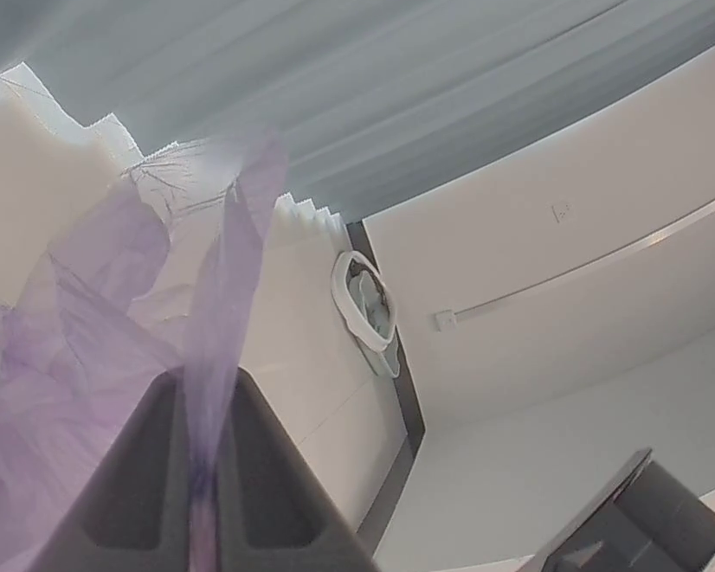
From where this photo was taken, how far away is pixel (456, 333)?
213 cm.
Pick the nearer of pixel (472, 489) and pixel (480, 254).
Pixel (472, 489).
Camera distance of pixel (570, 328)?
204 cm.
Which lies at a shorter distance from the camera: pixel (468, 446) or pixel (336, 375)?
Pixel (336, 375).
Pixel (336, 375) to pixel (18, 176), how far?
119 cm.
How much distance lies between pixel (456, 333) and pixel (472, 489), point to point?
74 cm.
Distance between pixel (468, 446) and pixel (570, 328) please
65 cm.
